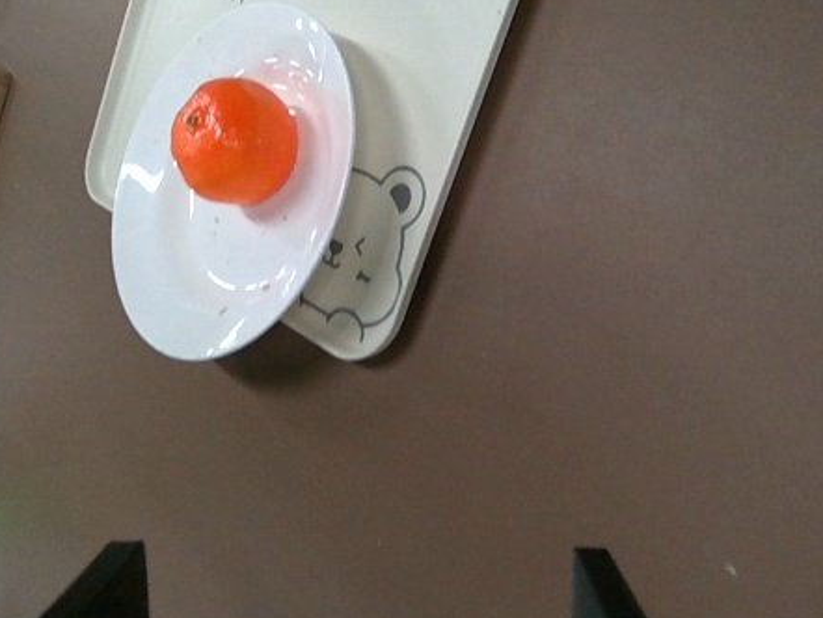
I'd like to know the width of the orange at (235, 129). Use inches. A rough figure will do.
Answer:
about 3 inches
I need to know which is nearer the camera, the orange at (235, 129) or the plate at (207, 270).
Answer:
the orange
